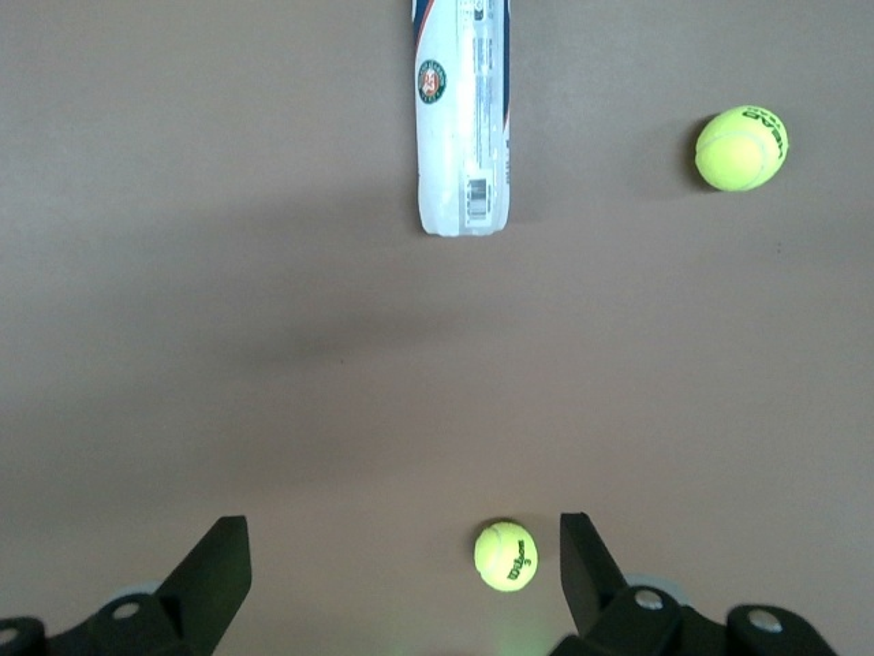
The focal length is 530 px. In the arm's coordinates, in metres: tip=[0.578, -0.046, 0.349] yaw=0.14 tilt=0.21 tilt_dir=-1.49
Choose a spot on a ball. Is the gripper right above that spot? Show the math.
Ball: at (742, 146)
Going straight down, the gripper lands at: (429, 273)
Gap right in the image ≈ 0.250 m
Gap up in the image ≈ 0.112 m
Image right, in the arm's axes = (cos(yaw), sin(yaw)) = (cos(0.14), sin(0.14)) = (0.990, 0.140)
Image up, in the arm's axes = (-sin(yaw), cos(yaw)) = (-0.140, 0.990)
Move = gap right × image right + gap up × image up = 0.250 × (0.990, 0.140) + 0.112 × (-0.140, 0.990) = (0.232, 0.146) m
Goal = tip + move = (0.578, -0.046) + (0.232, 0.146) = (0.810, 0.100) m
Distance to move = √(0.232² + 0.146²) = 0.274 m
Lined up (within 0.02 m)? 0.274 ≥ 0.02, so no
